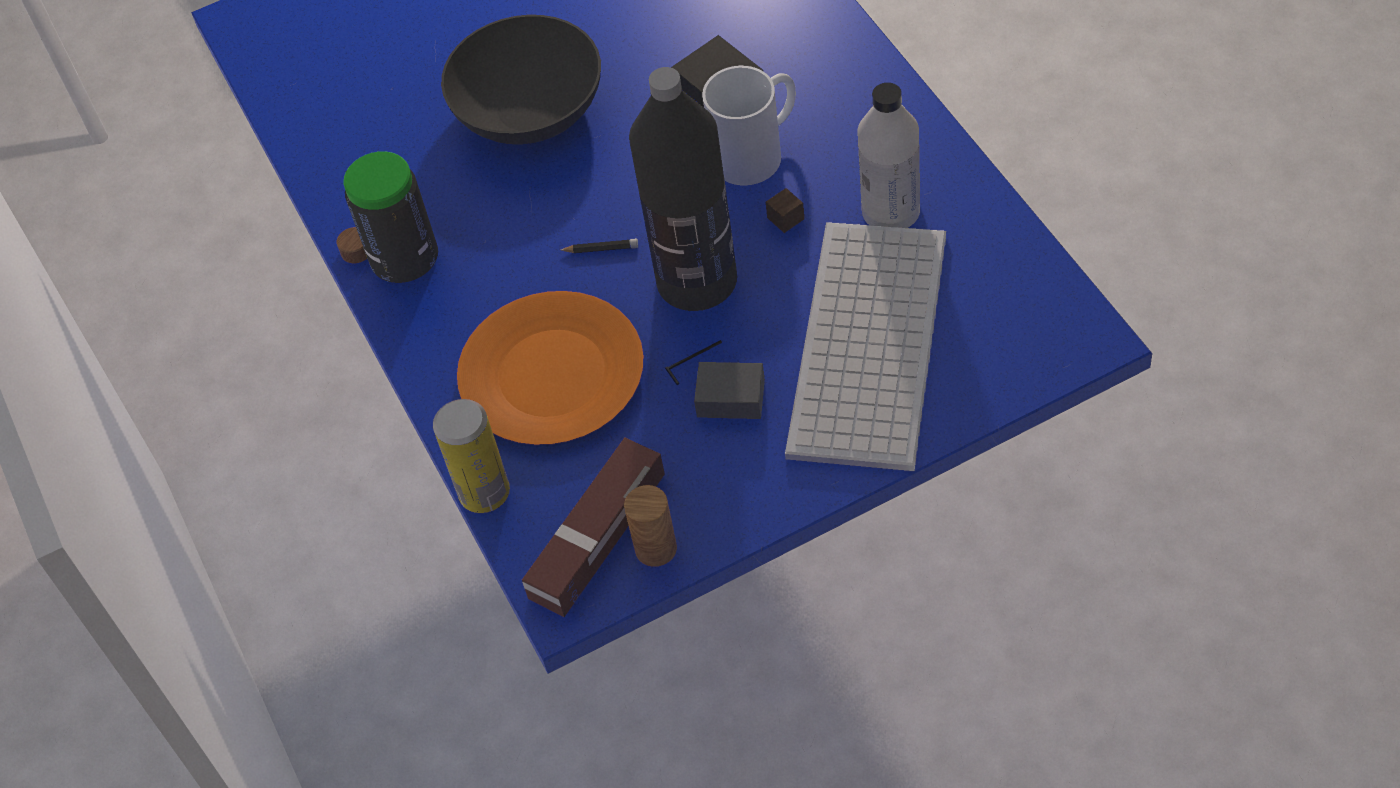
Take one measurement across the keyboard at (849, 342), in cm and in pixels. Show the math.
Physical size ≈ 12.9 cm
Edge pixels: (806, 337), (929, 353)
Apparent size = √((929 − 806)² + (353 − 337)²) = 124 px
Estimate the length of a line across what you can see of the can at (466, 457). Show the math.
Physical size ≈ 5.2 cm
Edge pixels: (446, 464), (497, 447)
Apparent size = √((497 − 446)² + (464 − 447)²) = 54 px
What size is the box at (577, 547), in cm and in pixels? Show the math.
Physical size ≈ 19.2 cm
Edge pixels: (539, 603), (648, 448)
Apparent size = √((648 − 539)² + (603 − 448)²) = 189 px
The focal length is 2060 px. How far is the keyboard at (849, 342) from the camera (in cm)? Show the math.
Distance from the camera = focal length × physical size / apparent size = 2060 × 12.9 / 124 = 214.3 cm
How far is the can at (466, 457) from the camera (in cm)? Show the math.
Distance from the camera = focal length × physical size / apparent size = 2060 × 5.2 / 54 = 198.4 cm
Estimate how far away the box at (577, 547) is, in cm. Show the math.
Distance from the camera = focal length × physical size / apparent size = 2060 × 19.2 / 189 = 209.3 cm
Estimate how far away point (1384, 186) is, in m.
3.240
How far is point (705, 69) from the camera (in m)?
2.365
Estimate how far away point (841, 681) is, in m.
2.843
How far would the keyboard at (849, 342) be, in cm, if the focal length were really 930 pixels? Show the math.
Distance from the camera = focal length × physical size / apparent size = 930 × 12.9 / 124 = 96.8 cm
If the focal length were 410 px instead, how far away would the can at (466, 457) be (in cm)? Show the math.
Distance from the camera = focal length × physical size / apparent size = 410 × 5.2 / 54 = 39.5 cm
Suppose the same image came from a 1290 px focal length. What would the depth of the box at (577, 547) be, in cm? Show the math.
Distance from the camera = focal length × physical size / apparent size = 1290 × 19.2 / 189 = 131.0 cm
